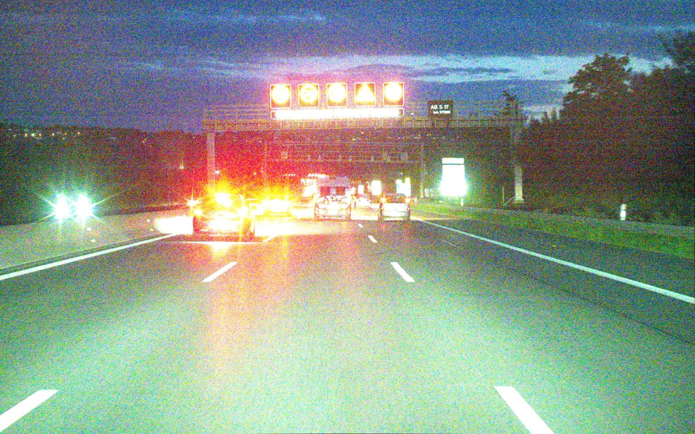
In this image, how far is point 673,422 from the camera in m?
8.41

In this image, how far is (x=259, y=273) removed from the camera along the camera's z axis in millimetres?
22856

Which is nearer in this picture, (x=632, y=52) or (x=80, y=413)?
(x=80, y=413)

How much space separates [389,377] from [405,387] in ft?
1.36

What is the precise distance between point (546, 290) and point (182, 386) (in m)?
10.6

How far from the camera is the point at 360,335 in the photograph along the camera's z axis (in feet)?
43.2

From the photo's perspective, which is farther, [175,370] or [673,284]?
[673,284]

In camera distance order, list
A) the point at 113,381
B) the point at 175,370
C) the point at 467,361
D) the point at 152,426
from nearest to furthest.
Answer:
1. the point at 152,426
2. the point at 113,381
3. the point at 175,370
4. the point at 467,361

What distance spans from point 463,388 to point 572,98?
2602 inches

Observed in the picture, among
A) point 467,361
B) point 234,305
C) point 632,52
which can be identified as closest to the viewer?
point 467,361

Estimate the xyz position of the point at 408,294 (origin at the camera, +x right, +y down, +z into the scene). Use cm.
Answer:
(94, 120, 1829)

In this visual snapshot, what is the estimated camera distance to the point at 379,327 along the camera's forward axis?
45.8 ft

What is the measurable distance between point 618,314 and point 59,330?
23.0 ft

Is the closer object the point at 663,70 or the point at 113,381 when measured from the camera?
the point at 113,381

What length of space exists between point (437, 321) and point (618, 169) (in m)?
49.0

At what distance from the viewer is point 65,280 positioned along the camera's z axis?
67.0 ft

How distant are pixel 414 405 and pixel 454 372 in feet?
5.89

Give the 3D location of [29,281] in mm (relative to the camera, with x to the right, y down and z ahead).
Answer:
(-5154, 1118, 20221)

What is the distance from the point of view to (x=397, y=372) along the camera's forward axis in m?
10.5

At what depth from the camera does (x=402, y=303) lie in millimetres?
16843

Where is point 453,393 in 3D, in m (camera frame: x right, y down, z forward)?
(0.84, 1.39, 9.57)

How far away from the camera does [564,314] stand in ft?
51.8

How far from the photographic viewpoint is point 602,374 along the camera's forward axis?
1064 centimetres
